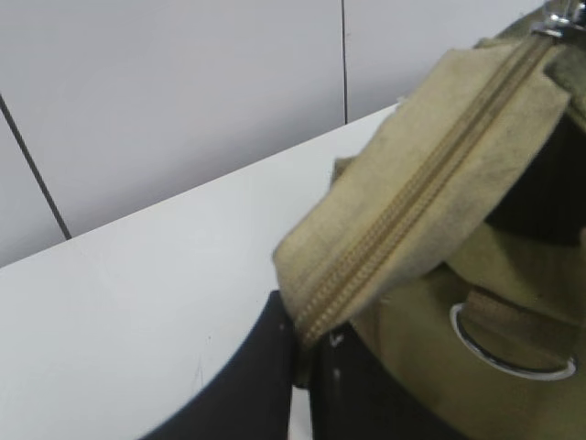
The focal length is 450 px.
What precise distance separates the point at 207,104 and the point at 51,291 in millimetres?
224

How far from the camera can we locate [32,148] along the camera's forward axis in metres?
0.382

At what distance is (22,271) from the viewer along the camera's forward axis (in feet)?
1.244

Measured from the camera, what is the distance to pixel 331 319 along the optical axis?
0.096m

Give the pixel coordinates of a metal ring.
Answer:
(508, 349)

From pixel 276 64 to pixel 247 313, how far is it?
282 millimetres

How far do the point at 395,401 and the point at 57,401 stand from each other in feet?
0.909

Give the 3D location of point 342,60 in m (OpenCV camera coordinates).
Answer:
(0.059, -0.172, 0.537)

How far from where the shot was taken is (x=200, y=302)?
0.331 meters

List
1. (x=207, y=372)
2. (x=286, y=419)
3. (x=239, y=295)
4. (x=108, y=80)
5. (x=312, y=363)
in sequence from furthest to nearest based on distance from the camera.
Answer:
(x=108, y=80) → (x=239, y=295) → (x=207, y=372) → (x=312, y=363) → (x=286, y=419)

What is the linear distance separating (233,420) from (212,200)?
0.377 m

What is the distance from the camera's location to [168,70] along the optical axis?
0.417 metres

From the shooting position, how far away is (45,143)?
0.386 meters

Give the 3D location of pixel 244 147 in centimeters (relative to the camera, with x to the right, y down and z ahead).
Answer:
(-5.5, -6.6, 51.5)

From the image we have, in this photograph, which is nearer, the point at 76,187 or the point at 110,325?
the point at 110,325

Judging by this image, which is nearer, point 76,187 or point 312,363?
point 312,363

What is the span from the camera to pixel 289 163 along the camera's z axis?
18.64 inches

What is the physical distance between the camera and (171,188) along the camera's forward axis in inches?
18.96
